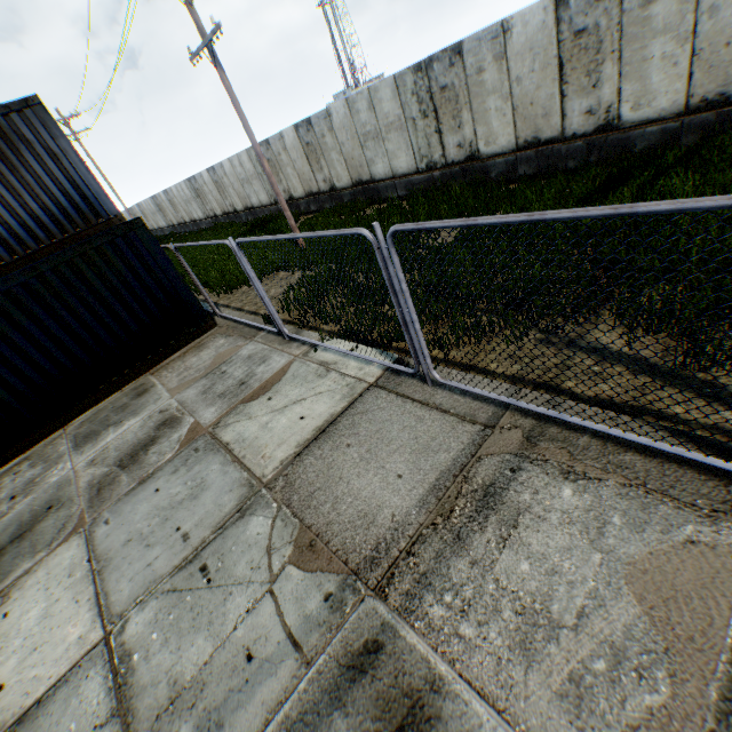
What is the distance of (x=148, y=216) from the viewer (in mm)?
39438

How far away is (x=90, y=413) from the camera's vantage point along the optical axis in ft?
26.9

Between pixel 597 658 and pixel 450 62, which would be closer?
pixel 597 658

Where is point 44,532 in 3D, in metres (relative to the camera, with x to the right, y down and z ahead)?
(-4.71, 2.44, 5.36)

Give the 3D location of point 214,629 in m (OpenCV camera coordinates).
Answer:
(-1.37, 2.39, 3.31)

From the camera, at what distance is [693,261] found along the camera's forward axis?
4574mm

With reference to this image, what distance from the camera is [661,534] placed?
2.69 metres

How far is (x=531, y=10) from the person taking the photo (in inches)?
329

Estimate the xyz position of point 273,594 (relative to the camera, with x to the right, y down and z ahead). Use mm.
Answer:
(-850, 2105, 3377)

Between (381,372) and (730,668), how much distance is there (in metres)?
4.23

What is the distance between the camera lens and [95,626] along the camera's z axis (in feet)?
12.4

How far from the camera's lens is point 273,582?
3.47 metres

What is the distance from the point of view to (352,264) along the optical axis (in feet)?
32.5

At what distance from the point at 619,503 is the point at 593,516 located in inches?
9.3

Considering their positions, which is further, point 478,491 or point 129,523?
point 129,523

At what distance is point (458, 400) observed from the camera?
449cm

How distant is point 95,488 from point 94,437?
1873mm

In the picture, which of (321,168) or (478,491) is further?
(321,168)

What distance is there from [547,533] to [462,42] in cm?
1200

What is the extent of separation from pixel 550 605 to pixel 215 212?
99.0 ft

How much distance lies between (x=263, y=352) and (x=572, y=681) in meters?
6.63

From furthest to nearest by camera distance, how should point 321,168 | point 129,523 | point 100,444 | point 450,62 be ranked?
point 321,168 → point 450,62 → point 100,444 → point 129,523

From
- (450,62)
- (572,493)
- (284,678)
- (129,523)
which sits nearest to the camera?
(284,678)
